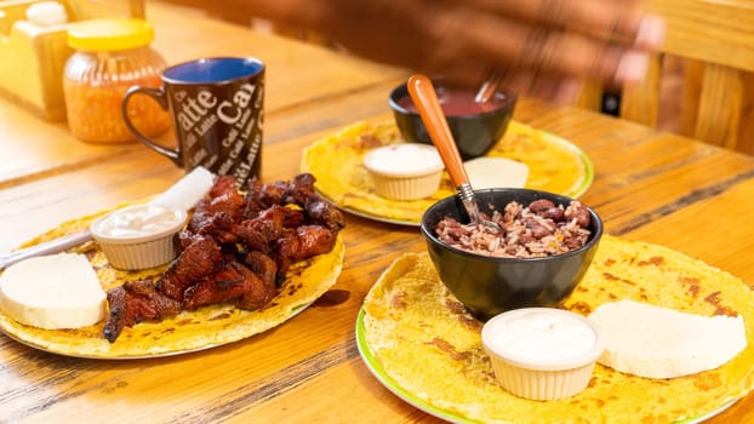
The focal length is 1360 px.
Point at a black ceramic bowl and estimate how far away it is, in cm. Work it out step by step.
Location: (506, 273)
Endpoints: (427, 248), (586, 270)
Size in pixels = sqrt((586 - 427)^2 + (270 - 248)^2) = 161 px
Real size ≈ 10.3 cm
Distance = focal length * real size / size in pixels = 1360 * 10.3 / 161 = 87.0 cm
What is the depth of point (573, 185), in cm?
109.9
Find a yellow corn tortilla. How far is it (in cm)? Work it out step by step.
Location: (369, 136)
Endpoints: (301, 170), (589, 162)
Size in pixels = sqrt((589 - 301)^2 + (170 - 162)^2) = 288 px
Real size ≈ 24.7 cm
Distance = focal length * real size / size in pixels = 1360 * 24.7 / 288 = 116.6 cm
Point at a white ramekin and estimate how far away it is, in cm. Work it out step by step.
Location: (542, 370)
Endpoints: (487, 354), (593, 367)
Size in pixels = sqrt((593 - 487)^2 + (367 - 354)^2) = 107 px
Real size ≈ 6.3 cm
Distance = focal length * real size / size in pixels = 1360 * 6.3 / 107 = 80.1 cm
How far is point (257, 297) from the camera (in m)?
0.906
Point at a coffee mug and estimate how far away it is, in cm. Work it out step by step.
Location: (211, 115)
Endpoints: (161, 76), (261, 154)
Size in pixels = sqrt((261 - 161)^2 + (154 - 76)^2) = 127 px
Real size ≈ 10.2 cm
Distance = focal length * real size / size in pixels = 1360 * 10.2 / 127 = 109.2 cm
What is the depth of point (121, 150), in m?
1.247
